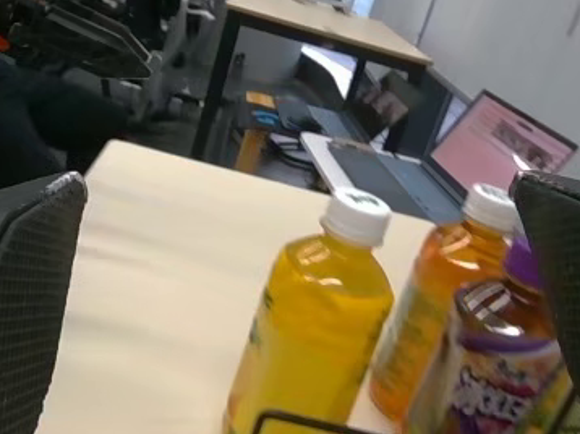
The laptop at column 488, row 141 sits 1.247 meters from the camera.
From the image, the width of the white cap at column 355, row 217 is estimated at 0.029 meters.
The 3D distance between the yellow bottle at column 326, row 300 and the white cap at column 355, row 217 comes to 0.040 meters.
